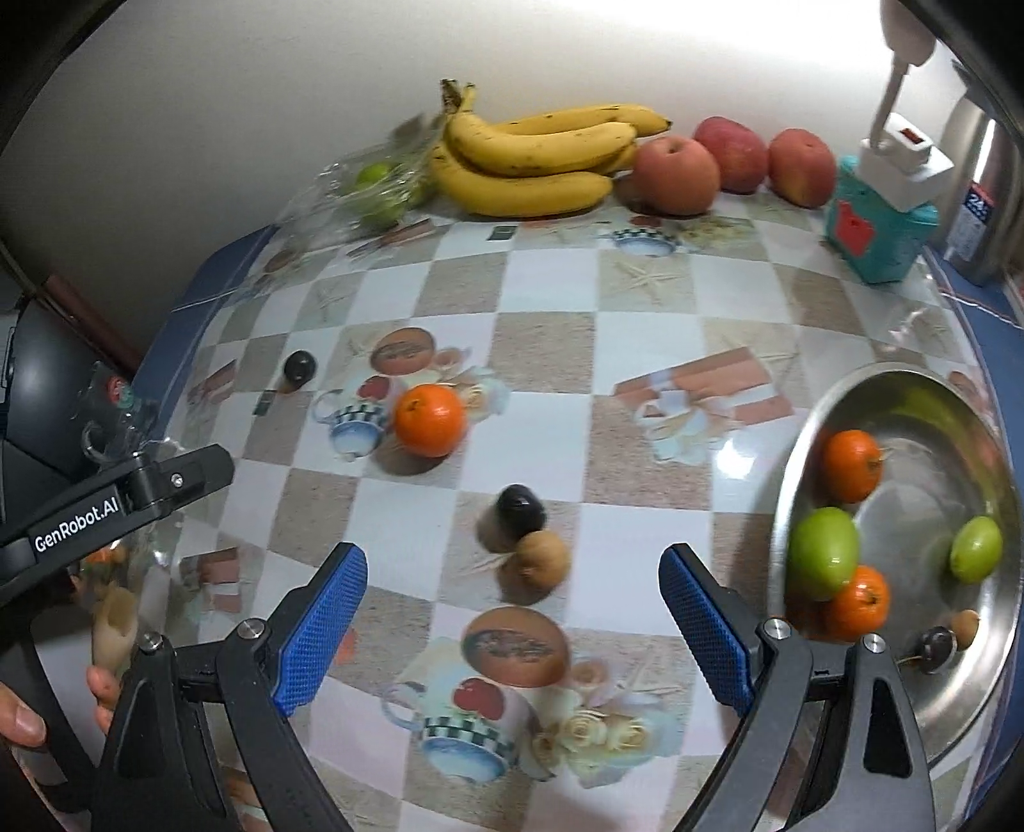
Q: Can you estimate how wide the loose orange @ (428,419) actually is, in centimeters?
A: Close to 3.9 centimeters.
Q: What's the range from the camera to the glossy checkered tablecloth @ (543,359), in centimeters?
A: It's about 23.2 centimeters away.
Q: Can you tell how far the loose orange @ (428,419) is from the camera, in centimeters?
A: Depth: 19.6 centimeters.
